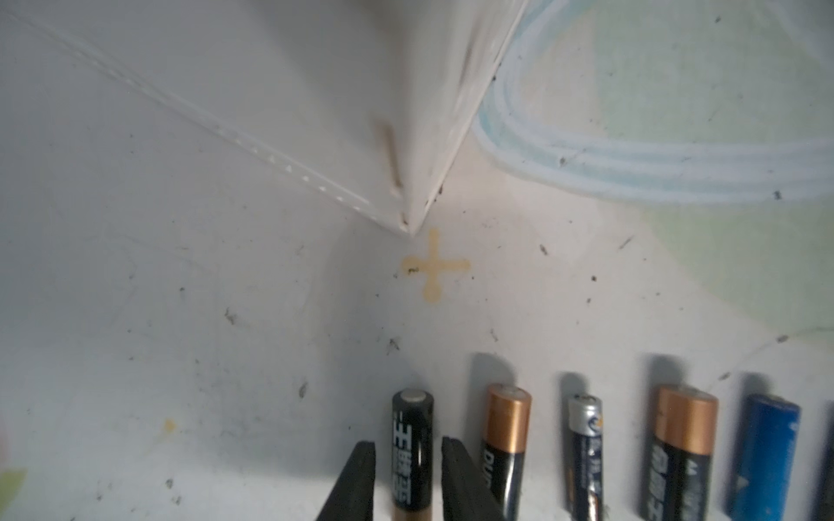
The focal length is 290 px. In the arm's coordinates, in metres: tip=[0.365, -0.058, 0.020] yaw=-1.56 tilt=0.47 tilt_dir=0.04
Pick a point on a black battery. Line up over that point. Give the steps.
Black battery: at (411, 428)
Where the gripper would land: (410, 437)
Offset right in the image ≈ 0.001 m
Offset up in the image ≈ 0.004 m
Image right, in the arm's axes = (cos(yaw), sin(yaw)) = (cos(-1.56), sin(-1.56)) = (0.011, -1.000)
Image up, in the arm's axes = (-sin(yaw), cos(yaw)) = (1.000, 0.011)
Move = offset right · image right + offset up · image up = 0.001 · (0.011, -1.000) + 0.004 · (1.000, 0.011) = (0.004, -0.001) m
New position = tip + move = (0.365, -0.058) + (0.004, -0.001) = (0.369, -0.059) m
Distance to move = √(0.004² + (-0.001)²) = 0.004 m
Lined up before the move (within 0.02 m)? 0.004 < 0.02, so yes
